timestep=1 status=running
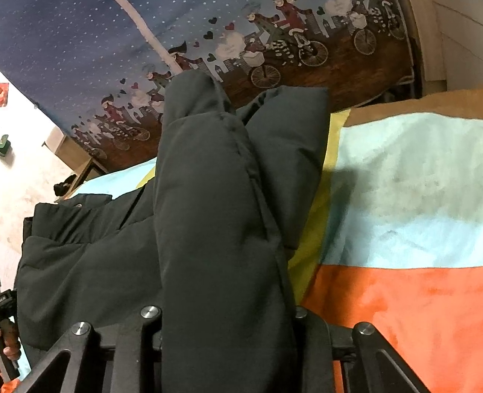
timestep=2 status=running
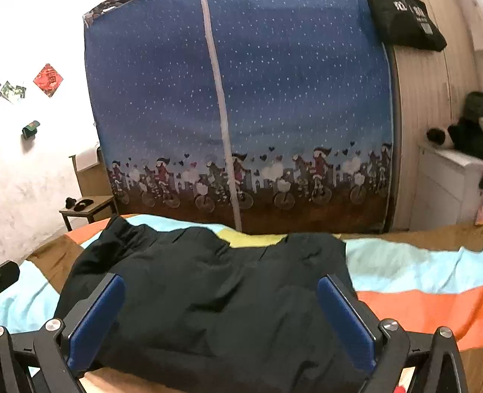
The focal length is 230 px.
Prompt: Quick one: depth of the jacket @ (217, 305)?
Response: 10.5 inches

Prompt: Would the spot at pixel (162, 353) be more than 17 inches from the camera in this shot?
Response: No

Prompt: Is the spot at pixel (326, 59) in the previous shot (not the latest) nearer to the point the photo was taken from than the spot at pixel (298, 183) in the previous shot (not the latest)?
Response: No

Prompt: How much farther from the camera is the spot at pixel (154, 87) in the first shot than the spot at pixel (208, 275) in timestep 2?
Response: 15.8 inches

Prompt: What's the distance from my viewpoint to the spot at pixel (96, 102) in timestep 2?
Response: 40.7 inches

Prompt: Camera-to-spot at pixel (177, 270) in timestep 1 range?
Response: 3.0 inches

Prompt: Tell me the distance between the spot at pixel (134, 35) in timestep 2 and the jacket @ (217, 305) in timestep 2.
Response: 48.0 inches

